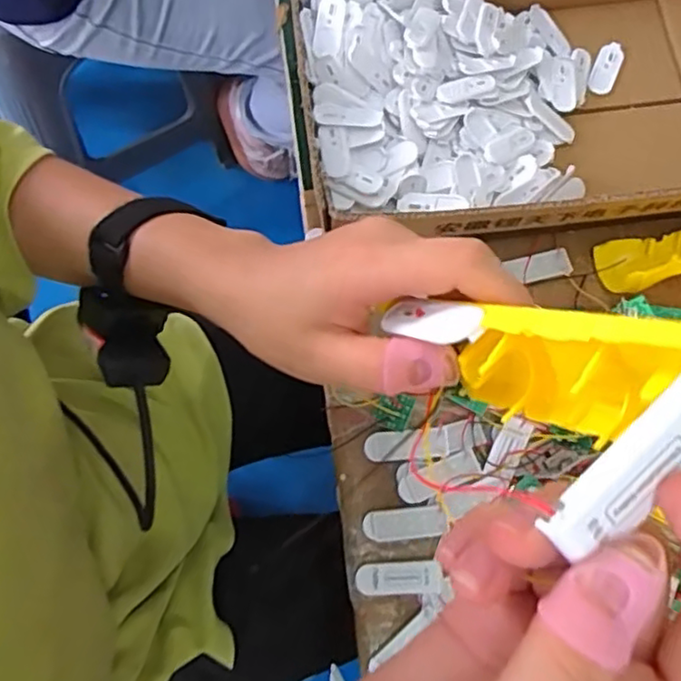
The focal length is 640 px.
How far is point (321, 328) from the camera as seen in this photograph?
0.240 m

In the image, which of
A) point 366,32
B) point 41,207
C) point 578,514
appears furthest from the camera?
point 366,32

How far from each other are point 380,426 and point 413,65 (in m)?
0.267

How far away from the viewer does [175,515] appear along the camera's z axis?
0.559m

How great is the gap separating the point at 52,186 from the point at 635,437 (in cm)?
33.1

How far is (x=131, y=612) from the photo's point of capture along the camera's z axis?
0.494 metres

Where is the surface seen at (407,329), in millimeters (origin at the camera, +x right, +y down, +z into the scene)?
(24, -4, 229)

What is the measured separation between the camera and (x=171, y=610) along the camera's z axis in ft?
1.797

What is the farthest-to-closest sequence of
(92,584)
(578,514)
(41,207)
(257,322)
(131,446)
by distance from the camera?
(131,446) → (92,584) → (41,207) → (257,322) → (578,514)

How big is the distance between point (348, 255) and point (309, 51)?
0.293 metres

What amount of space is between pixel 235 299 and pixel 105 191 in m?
0.136

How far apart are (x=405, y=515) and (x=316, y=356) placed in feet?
0.777

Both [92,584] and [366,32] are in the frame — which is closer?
[92,584]

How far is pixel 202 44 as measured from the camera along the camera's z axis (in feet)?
2.509

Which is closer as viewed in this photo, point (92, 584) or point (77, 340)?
point (92, 584)

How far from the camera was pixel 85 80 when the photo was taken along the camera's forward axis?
1378mm

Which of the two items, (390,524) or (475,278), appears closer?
(475,278)

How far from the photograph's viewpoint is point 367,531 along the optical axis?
44.3 cm

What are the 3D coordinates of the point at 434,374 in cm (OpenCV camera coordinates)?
(3.3, 1.2, 22.5)

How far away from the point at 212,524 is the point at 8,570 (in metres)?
0.324

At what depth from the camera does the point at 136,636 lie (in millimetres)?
505

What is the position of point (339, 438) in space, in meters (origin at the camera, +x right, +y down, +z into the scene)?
(-0.001, 0.070, 0.460)

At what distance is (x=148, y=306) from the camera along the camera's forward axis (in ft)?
1.085
